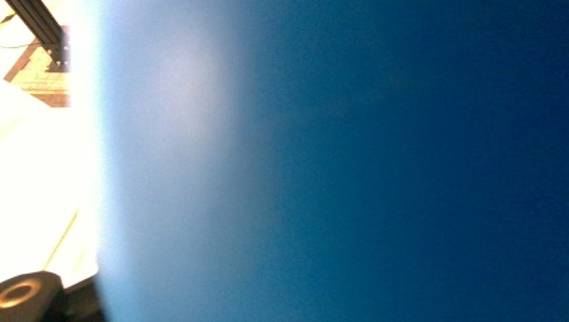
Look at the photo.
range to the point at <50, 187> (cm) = 29.7
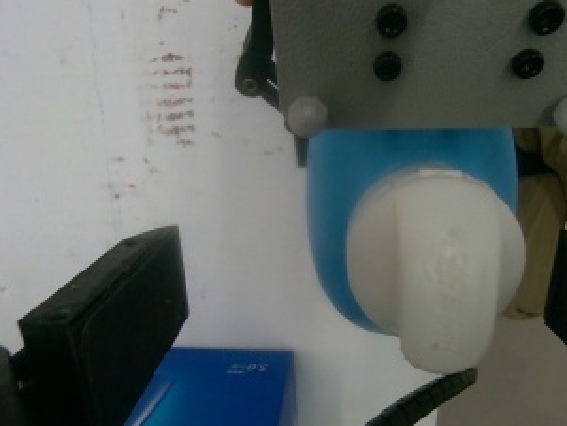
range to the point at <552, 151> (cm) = 40.2
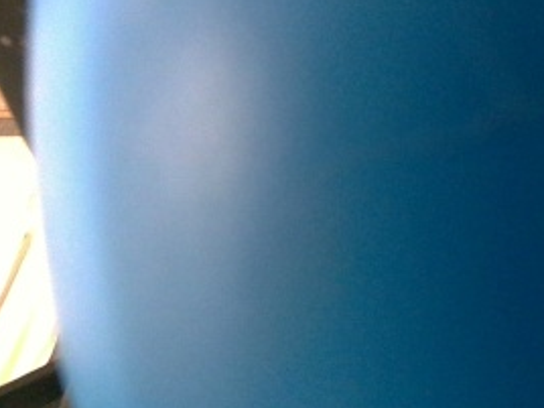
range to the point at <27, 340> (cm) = 32.9
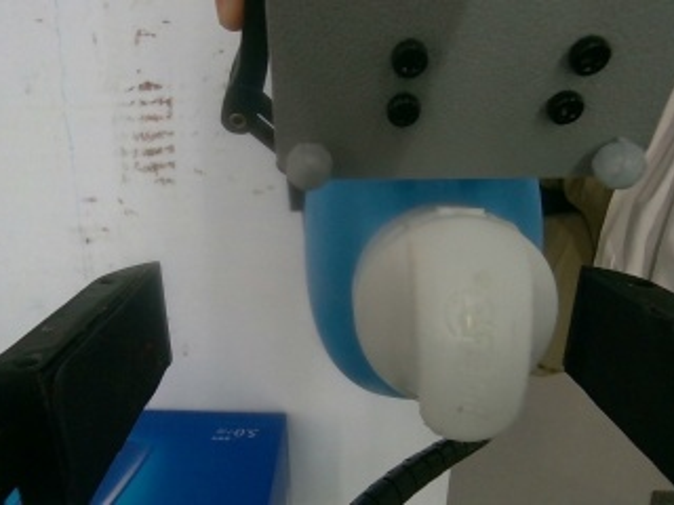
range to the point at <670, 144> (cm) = 37.5
